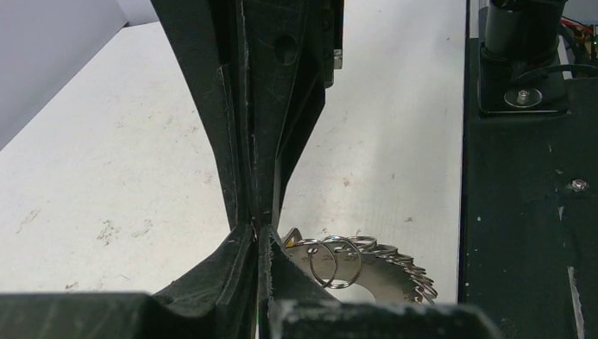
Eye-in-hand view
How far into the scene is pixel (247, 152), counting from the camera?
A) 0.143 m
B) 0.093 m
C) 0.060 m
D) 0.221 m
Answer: A
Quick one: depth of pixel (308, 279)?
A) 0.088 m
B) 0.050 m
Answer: A
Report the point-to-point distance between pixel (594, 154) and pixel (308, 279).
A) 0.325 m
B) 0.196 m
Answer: A
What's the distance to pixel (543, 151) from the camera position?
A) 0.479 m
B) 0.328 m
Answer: B
